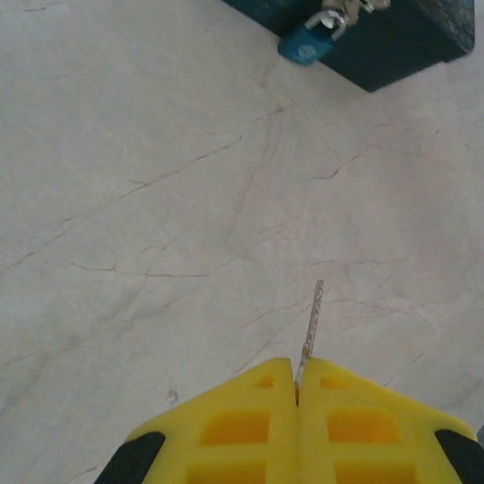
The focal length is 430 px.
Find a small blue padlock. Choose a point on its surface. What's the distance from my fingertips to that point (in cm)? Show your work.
Where the fingertips would meet: at (298, 385), depth ≈ 9.3 cm
Small blue padlock: at (314, 38), depth ≈ 23.9 cm
Forward = object depth - fingertip depth = 23.9 - 9.3 = 14.6 cm
Right of the fingertips ≈ 1.0 cm
Down from the fingertips ≈ -13.7 cm
Total distance = √(forward² + right² + down²) = √(14.6² + 1.0² + (-13.7)²) = 20.0 cm
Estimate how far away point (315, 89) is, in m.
0.272
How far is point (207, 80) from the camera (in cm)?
22.0
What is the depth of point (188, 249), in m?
0.201
